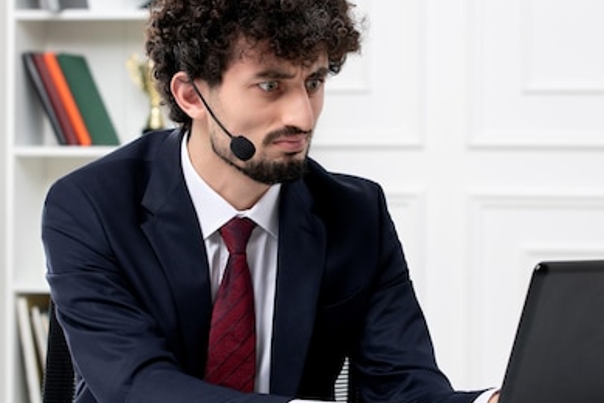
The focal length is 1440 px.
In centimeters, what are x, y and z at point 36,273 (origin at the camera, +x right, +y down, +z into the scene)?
(-80, 22, 439)

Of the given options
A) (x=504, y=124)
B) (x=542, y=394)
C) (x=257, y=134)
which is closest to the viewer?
(x=542, y=394)

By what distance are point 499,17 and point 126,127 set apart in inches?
46.3

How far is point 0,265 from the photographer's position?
4.54 m

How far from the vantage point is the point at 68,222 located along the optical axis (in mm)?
2047

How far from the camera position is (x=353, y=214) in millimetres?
2185

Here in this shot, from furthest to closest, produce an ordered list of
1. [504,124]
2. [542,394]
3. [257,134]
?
1. [504,124]
2. [257,134]
3. [542,394]

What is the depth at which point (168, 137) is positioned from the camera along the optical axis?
2.22 m

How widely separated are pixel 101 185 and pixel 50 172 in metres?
2.47

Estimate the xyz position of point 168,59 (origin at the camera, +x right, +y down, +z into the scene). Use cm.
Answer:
(-21, -22, 227)

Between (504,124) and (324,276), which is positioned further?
(504,124)

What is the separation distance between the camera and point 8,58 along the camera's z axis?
4.30 m

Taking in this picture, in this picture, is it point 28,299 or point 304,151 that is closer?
point 304,151

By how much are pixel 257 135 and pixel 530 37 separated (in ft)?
7.52

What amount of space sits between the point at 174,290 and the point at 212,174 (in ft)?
0.67

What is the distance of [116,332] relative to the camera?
193cm

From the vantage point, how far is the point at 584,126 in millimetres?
4150

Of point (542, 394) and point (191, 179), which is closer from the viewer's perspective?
point (542, 394)

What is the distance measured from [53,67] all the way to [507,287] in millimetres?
1481

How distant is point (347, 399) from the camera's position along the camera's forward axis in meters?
2.18

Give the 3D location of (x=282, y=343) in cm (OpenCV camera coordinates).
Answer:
(-3, 20, 205)

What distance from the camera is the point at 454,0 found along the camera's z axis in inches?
165

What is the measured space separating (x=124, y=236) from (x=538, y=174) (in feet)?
7.67
